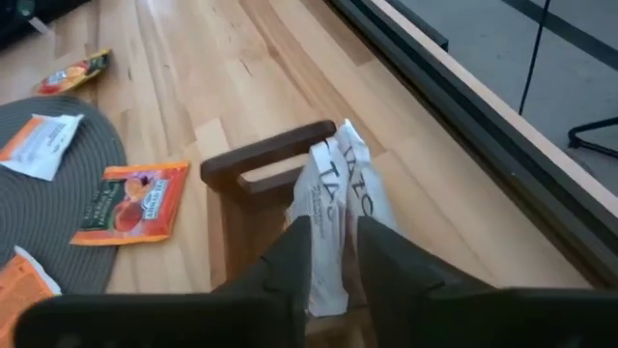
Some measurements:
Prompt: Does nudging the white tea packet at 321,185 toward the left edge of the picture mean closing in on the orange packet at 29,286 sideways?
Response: yes

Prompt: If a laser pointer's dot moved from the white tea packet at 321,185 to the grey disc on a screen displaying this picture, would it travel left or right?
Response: left

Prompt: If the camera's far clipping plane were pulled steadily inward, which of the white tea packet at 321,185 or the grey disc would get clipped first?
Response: the grey disc

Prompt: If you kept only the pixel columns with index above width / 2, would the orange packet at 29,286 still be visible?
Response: no

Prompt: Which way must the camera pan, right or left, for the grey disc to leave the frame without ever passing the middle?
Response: right

